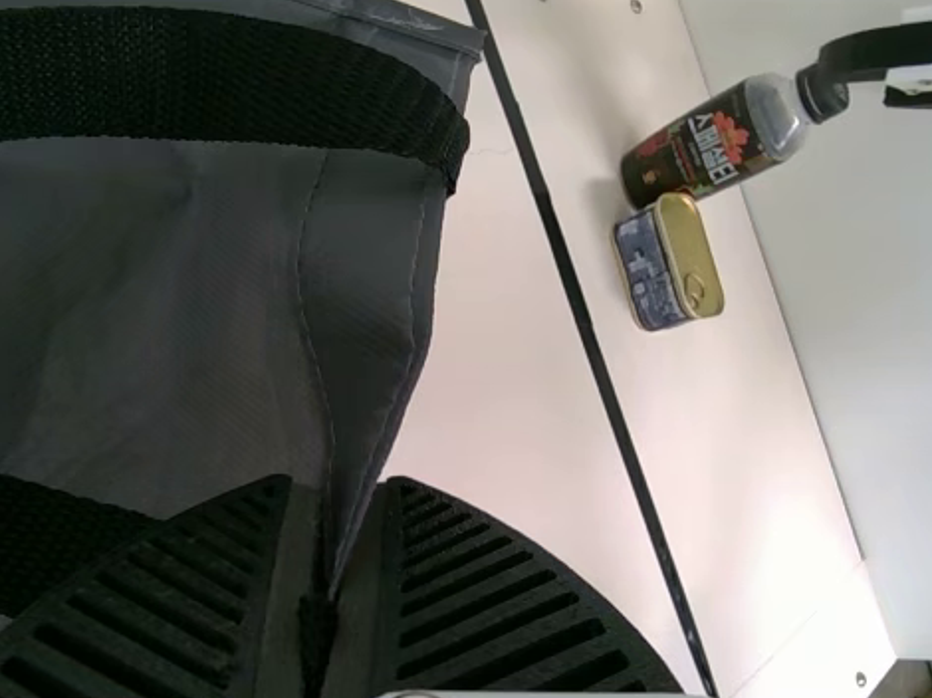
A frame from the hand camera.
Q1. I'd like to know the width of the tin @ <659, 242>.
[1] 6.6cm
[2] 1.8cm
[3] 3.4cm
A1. 1

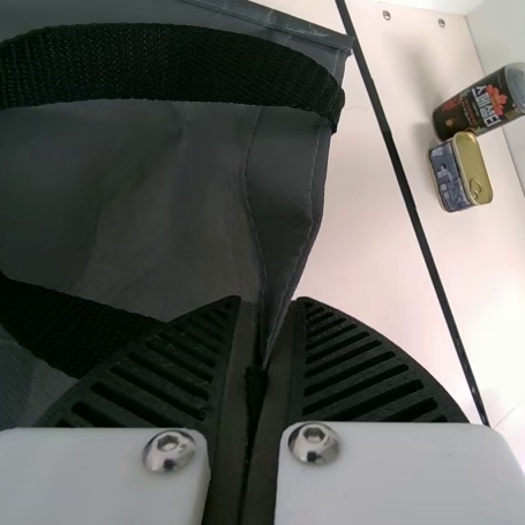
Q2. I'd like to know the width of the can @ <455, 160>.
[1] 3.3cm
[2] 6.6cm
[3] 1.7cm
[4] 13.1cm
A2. 2

